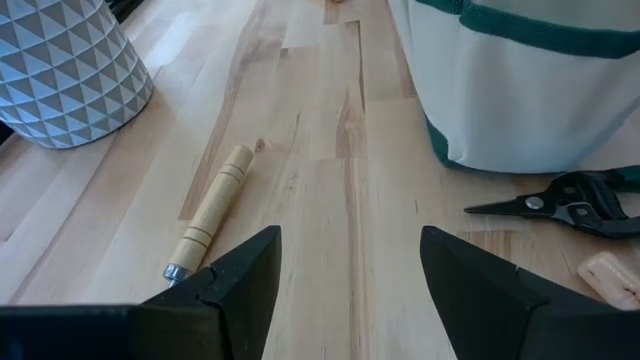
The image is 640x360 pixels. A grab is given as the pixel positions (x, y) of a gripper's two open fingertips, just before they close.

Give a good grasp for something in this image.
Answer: [[187, 211], [255, 206]]

